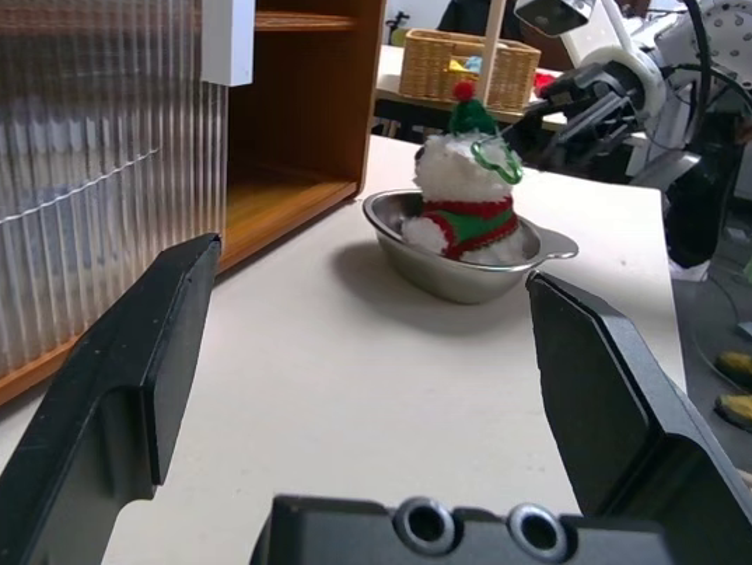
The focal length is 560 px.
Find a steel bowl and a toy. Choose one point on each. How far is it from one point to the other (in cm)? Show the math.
Steel bowl: pixel (453, 281), depth ≈ 36.2 cm
Toy: pixel (469, 171), depth ≈ 36.7 cm
Offset in the image plane ≈ 7.3 cm
Depth offset = 36.7 - 36.2 = 0.5 cm
Straight-line distance = √(offset in the image plane² + depth offset²) = √(7.3² + 0.5²) = 7.3 cm
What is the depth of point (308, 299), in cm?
36.6
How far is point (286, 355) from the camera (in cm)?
30.8
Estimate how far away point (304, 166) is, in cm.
54.1
